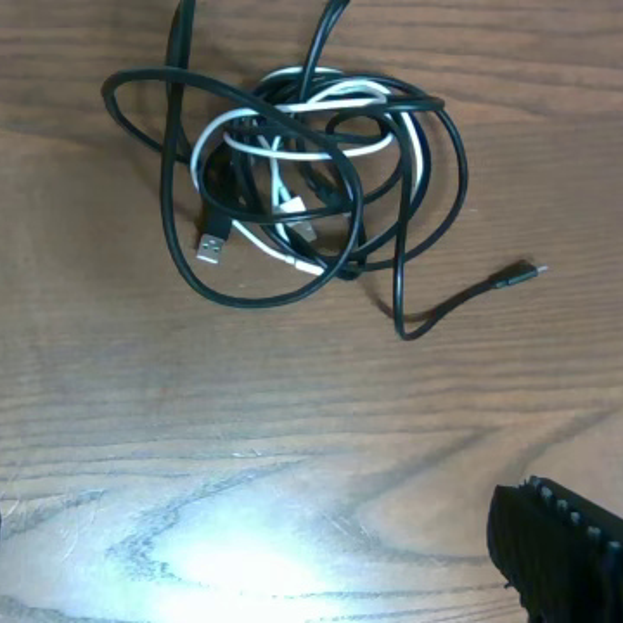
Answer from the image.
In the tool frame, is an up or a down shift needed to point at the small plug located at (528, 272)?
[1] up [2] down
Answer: [2]
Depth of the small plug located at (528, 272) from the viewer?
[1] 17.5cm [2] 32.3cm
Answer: [2]
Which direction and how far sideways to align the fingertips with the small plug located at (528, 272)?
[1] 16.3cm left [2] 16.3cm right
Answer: [2]
